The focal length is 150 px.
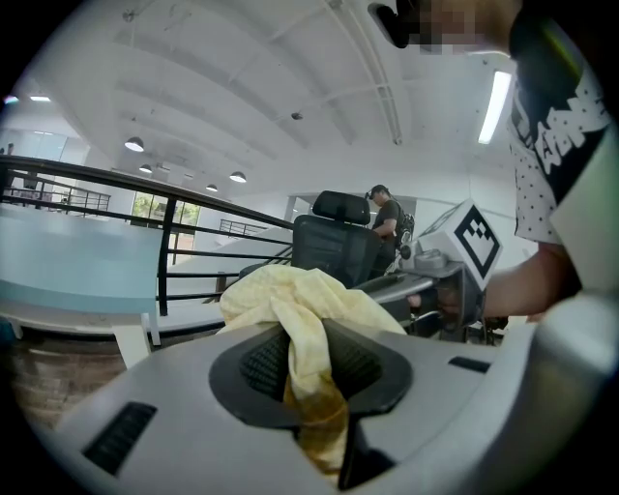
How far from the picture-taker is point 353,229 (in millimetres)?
860

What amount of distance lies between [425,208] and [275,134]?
166.13 inches

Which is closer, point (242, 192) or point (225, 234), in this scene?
point (225, 234)

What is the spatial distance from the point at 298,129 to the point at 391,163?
2.483 meters

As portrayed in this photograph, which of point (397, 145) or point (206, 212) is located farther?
point (206, 212)

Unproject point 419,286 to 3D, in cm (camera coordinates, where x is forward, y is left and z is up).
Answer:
(11.1, -10.1, -3.6)

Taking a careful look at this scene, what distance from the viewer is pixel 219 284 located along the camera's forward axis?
2.421 metres

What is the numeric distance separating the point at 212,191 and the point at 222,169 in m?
1.196

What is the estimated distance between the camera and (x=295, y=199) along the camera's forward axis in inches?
188.76

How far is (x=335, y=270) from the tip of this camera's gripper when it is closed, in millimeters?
714

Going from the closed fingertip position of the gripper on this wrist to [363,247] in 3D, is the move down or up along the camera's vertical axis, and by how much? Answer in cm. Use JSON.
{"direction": "up", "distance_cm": 4.8}

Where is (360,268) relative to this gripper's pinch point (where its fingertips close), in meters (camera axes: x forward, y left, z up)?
(0.692, -0.294, -0.069)

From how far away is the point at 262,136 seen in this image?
143.43 inches

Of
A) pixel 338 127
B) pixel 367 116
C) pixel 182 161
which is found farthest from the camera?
pixel 182 161

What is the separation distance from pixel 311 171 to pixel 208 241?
5746 mm

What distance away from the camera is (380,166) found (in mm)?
2767

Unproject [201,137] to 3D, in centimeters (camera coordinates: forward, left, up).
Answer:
(339.7, 341.3, 353.0)

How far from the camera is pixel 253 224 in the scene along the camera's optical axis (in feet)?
17.250

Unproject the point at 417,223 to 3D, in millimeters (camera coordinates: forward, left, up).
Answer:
(2382, -2097, 445)

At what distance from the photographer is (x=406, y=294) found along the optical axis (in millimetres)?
113

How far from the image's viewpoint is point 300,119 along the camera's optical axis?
6.705ft

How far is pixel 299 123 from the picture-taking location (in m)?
2.970

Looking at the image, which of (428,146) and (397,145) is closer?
(428,146)

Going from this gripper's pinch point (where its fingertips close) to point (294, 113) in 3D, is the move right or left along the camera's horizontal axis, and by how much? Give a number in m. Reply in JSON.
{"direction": "left", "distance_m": 0.229}

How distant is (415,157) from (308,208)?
385.3 centimetres

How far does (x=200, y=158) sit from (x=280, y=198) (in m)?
3.684

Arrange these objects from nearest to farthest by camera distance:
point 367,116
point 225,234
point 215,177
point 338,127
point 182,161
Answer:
point 225,234 < point 367,116 < point 338,127 < point 182,161 < point 215,177
